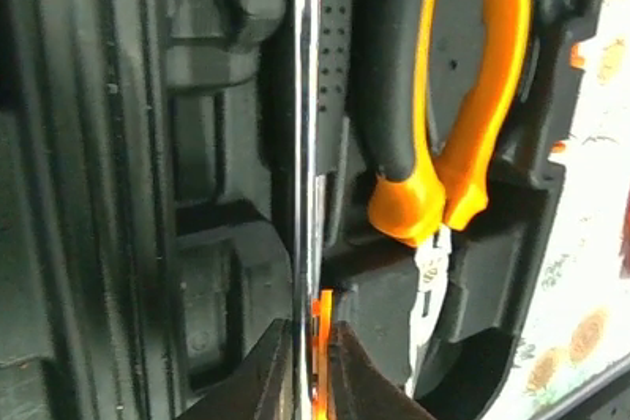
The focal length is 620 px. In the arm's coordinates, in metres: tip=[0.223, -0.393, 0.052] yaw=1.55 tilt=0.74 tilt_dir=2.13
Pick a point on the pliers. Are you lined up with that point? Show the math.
Pliers: pixel (425, 196)
Where the gripper would land, going straight down: (274, 307)
Gap right in the image ≈ 0.051 m
Gap up in the image ≈ 0.019 m
Image right, in the arm's axes = (cos(yaw), sin(yaw)) = (cos(1.55), sin(1.55)) = (0.021, 1.000)
Image up, in the arm's axes = (-sin(yaw), cos(yaw)) = (-1.000, 0.021)
Move = gap right × image right + gap up × image up = 0.051 × (0.021, 1.000) + 0.019 × (-1.000, 0.021) = (-0.018, 0.051) m
New position = tip + move = (0.223, -0.393) + (-0.018, 0.051) = (0.205, -0.342) m
Distance to move = √((-0.018)² + 0.051²) = 0.054 m
Lined up (within 0.02 m)? 0.054 ≥ 0.02, so no
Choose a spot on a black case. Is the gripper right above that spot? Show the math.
Black case: pixel (54, 93)
Where the gripper would land, going straight down: (274, 307)
Gap right in the image ≈ -0.044 m
Gap up in the image ≈ 0.062 m
Image right, in the arm's axes = (cos(yaw), sin(yaw)) = (cos(1.55), sin(1.55)) = (0.021, 1.000)
Image up, in the arm's axes = (-sin(yaw), cos(yaw)) = (-1.000, 0.021)
Move = gap right × image right + gap up × image up = -0.044 × (0.021, 1.000) + 0.062 × (-1.000, 0.021) = (-0.063, -0.043) m
New position = tip + move = (0.223, -0.393) + (-0.063, -0.043) = (0.160, -0.436) m
Distance to move = √((-0.063)² + (-0.043)²) = 0.076 m
Lined up (within 0.02 m)? 0.076 ≥ 0.02, so no
